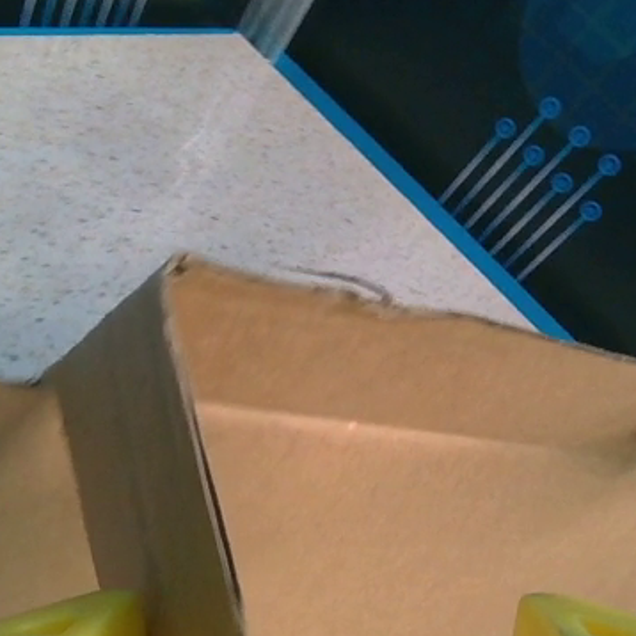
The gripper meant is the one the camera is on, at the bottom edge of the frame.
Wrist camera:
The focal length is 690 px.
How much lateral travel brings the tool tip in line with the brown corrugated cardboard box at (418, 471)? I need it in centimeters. 2.0 centimeters right, approximately.
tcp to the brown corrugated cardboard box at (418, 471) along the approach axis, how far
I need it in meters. Roughly 0.062 meters.
